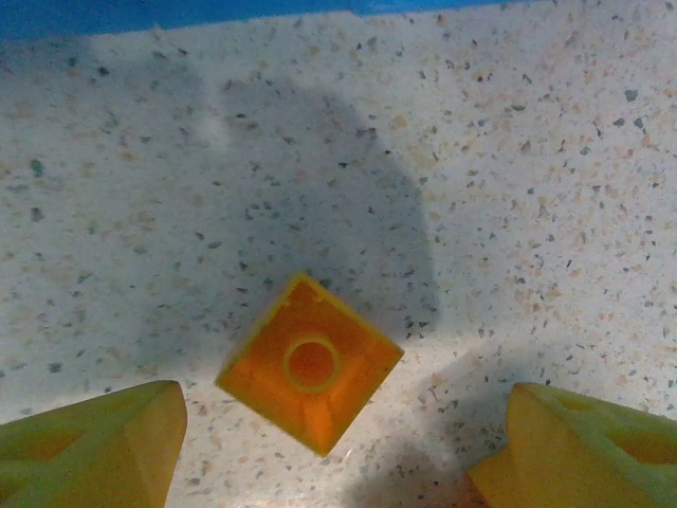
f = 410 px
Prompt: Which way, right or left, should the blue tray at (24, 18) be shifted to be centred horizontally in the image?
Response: Right

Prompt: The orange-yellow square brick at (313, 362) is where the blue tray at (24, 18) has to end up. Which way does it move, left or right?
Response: Right

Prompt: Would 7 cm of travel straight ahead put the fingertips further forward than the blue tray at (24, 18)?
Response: Yep

